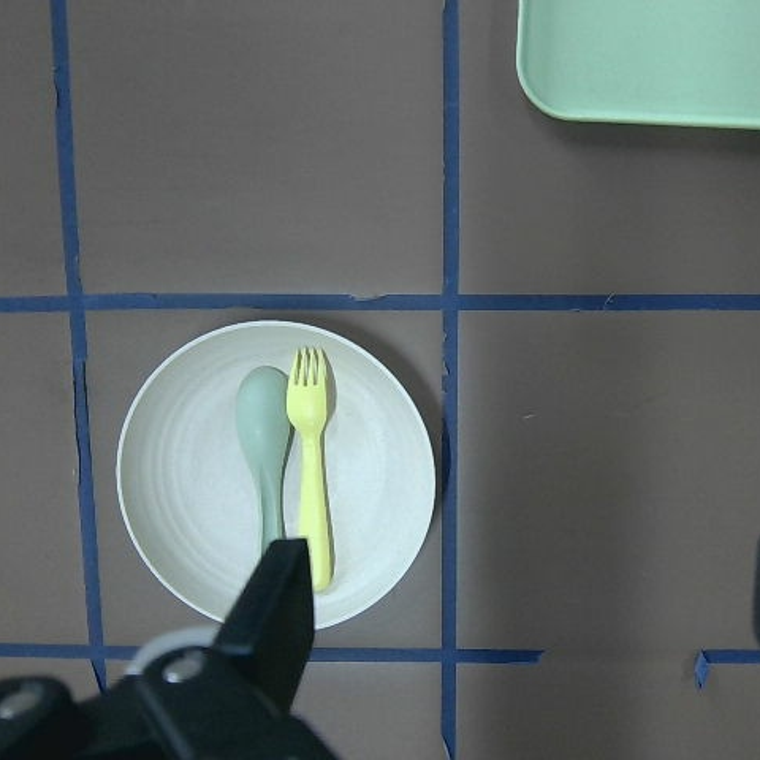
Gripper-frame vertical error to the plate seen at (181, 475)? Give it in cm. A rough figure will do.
9 cm down
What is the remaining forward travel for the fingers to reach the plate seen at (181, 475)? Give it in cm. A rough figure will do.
30 cm
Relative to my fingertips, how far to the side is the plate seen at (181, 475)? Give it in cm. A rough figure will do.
21 cm to the left
